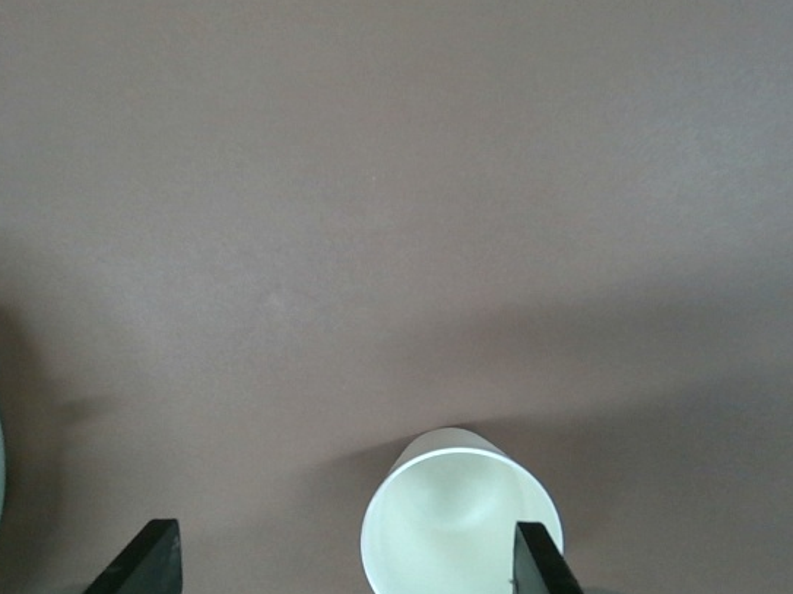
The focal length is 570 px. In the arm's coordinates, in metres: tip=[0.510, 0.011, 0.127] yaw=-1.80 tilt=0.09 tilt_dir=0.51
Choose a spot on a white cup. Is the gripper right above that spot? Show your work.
White cup: pixel (444, 511)
Where the gripper would land: (380, 451)
Offset right in the picture ≈ 0.034 m
Offset up in the picture ≈ -0.032 m
Picture right, in the arm's axes = (cos(yaw), sin(yaw)) = (cos(-1.80), sin(-1.80)) = (-0.227, -0.974)
Picture up, in the arm's axes = (-sin(yaw), cos(yaw)) = (0.974, -0.227)
Move = offset right * picture right + offset up * picture up = 0.034 * (-0.227, -0.974) + (-0.032) * (0.974, -0.227) = (-0.039, -0.026) m
New position = tip + move = (0.510, 0.011) + (-0.039, -0.026) = (0.471, -0.015) m
Length of the move = sqrt((-0.039)^2 + (-0.026)^2) = 0.047 m
Lined up (within 0.02 m)? 0.047 >= 0.02, so no
